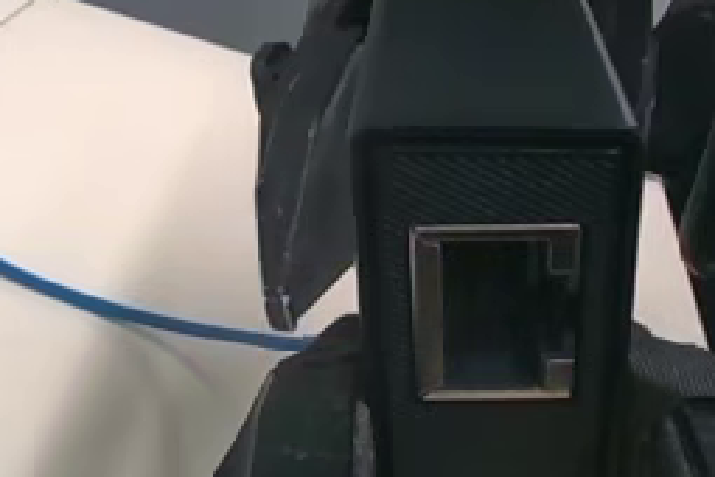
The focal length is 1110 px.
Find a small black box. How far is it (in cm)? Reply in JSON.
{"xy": [492, 343], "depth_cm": 8.2}
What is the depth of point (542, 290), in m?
0.080
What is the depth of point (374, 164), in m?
0.079
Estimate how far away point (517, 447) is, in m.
0.085
